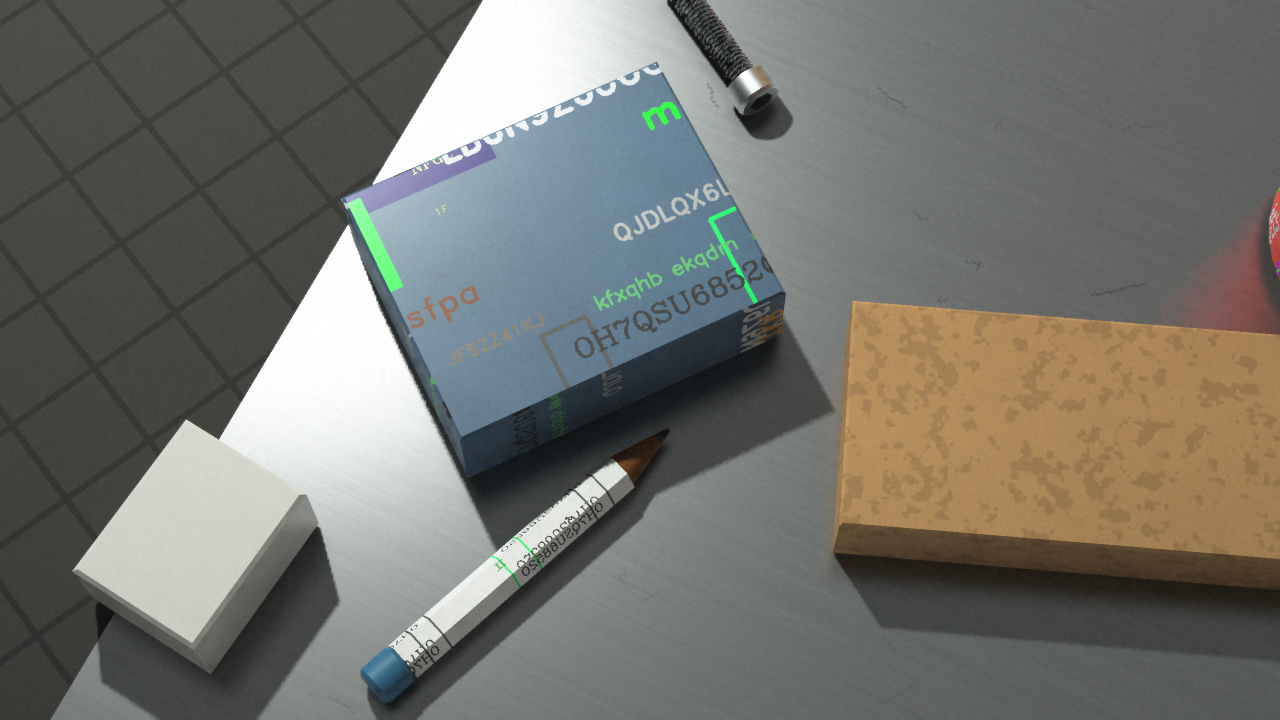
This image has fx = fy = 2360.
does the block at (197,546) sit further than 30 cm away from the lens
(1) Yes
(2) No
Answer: 1
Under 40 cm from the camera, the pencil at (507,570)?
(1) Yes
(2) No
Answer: 2
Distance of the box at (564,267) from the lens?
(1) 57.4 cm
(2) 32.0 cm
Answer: 1
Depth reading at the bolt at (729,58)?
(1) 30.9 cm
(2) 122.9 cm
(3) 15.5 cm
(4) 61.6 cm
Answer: 4
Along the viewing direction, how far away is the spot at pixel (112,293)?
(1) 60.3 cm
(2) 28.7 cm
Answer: 1
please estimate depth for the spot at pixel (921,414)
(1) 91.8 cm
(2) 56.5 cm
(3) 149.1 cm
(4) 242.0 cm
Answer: 2
